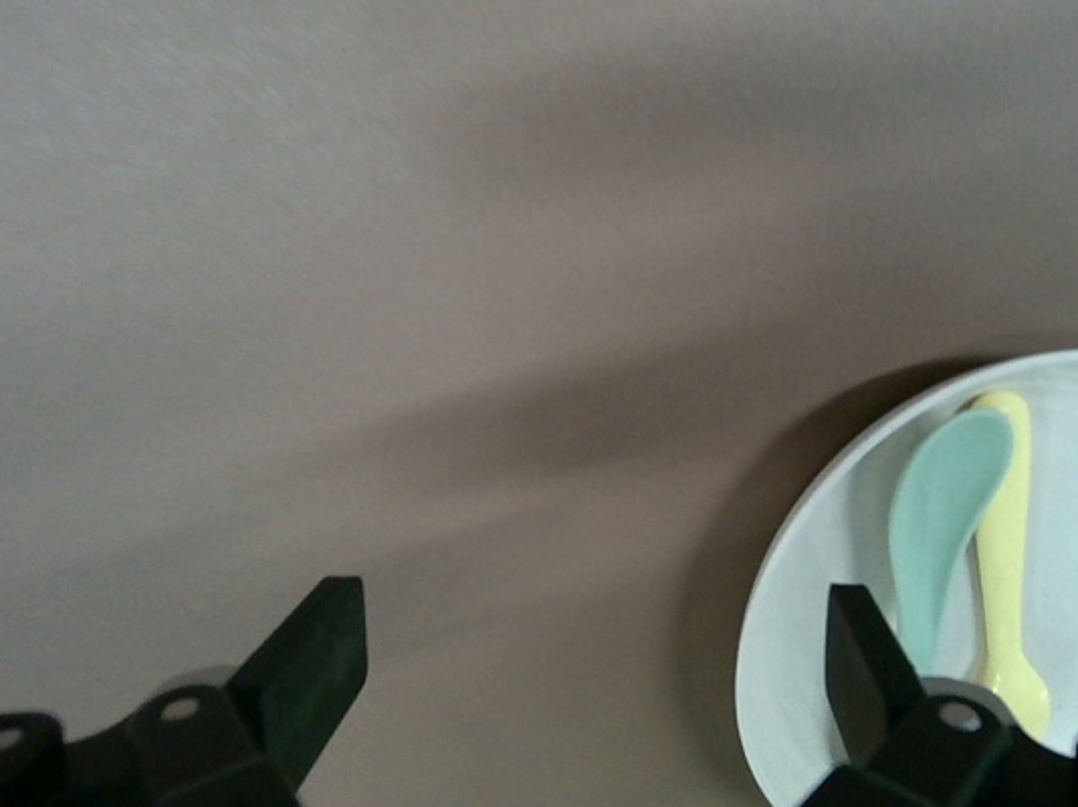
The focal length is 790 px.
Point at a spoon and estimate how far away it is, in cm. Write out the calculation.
Position in the image: (955, 469)
Opposite edges: (890, 516), (966, 544)
Size in the image = sqrt((966 - 890)^2 + (544 - 516)^2) = 81 px
Actual size: about 2.6 cm
Depth = focal length * actual size / size in the image = 790 * 2.6 / 81 = 25.4 cm
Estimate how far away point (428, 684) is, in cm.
24.7
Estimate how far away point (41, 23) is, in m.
0.182
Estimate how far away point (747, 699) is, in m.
0.250
